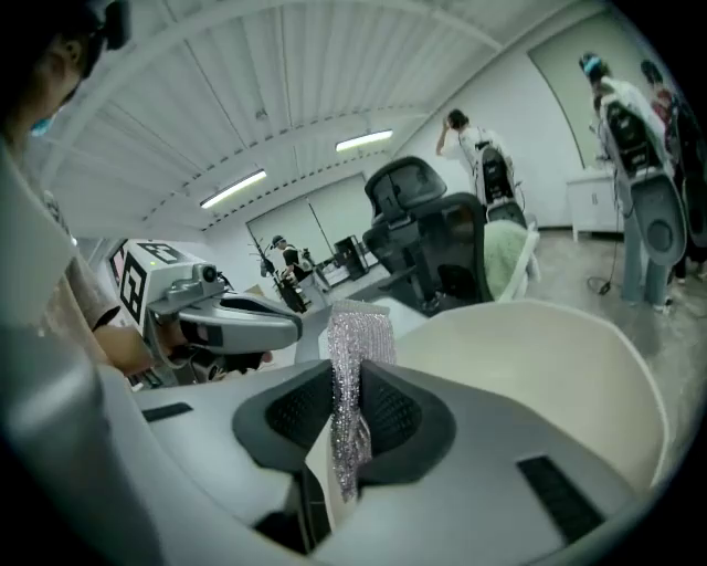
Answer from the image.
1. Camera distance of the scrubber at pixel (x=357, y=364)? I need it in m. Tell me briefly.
Relative to the camera, the scrubber at pixel (x=357, y=364) sits at a depth of 0.10 meters.
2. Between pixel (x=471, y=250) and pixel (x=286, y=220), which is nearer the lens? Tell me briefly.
Of pixel (x=286, y=220) and pixel (x=471, y=250), the lower depth value goes to pixel (x=471, y=250).
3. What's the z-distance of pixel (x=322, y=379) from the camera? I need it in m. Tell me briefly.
Looking through the camera, pixel (x=322, y=379) is about 0.09 meters away.
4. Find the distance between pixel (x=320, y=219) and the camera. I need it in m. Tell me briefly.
From where the picture was taken, pixel (x=320, y=219) is about 4.12 meters away.
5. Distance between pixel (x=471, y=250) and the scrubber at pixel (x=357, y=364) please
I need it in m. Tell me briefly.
The estimated distance from the scrubber at pixel (x=357, y=364) to pixel (x=471, y=250) is 0.62 meters.
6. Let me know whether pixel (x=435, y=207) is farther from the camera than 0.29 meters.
Yep
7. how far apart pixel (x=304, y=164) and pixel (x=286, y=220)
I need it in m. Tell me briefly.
The distance of pixel (x=304, y=164) from pixel (x=286, y=220) is about 1.44 meters.
